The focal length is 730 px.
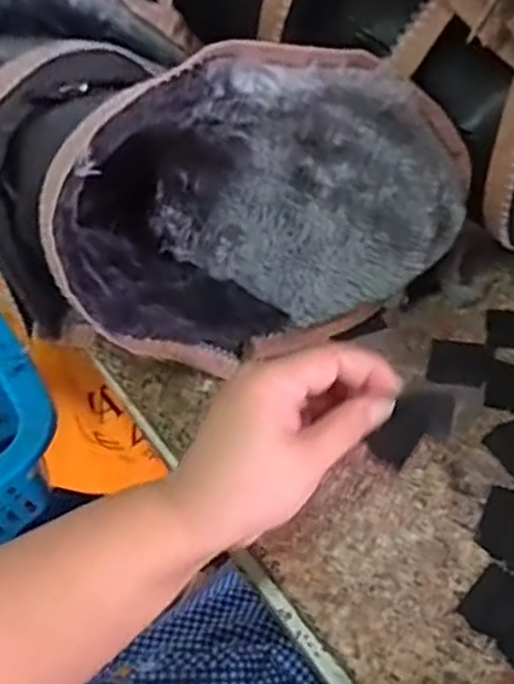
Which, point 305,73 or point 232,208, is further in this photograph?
point 232,208

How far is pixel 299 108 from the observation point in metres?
0.38

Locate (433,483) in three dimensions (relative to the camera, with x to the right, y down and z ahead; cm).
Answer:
(10.2, 8.2, 40.9)

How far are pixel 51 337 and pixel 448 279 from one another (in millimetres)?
257

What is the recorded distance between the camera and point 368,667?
0.36 m

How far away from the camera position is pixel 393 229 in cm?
42.2

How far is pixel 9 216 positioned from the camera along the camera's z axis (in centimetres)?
43.7

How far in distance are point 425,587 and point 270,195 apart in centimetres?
23.9

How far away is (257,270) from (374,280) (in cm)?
7.2

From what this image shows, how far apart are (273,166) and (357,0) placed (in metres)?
0.10

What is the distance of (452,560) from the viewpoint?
386 mm

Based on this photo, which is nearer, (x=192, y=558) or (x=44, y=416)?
(x=192, y=558)

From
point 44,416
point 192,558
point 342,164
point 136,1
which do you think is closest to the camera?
point 192,558

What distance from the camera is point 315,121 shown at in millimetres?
389

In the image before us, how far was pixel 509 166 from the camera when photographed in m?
0.40

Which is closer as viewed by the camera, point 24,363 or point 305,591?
point 305,591

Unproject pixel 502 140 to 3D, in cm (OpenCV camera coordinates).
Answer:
(13.1, -10.6, 39.3)

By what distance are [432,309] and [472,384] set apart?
5.9 cm

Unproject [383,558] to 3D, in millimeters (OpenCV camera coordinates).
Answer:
(70, 120, 389)

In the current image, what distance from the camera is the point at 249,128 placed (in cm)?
39.7

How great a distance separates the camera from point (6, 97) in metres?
0.41

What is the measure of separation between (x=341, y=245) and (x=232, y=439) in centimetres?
16.5

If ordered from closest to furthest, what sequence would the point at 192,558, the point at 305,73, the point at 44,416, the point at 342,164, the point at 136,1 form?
the point at 192,558
the point at 305,73
the point at 342,164
the point at 136,1
the point at 44,416
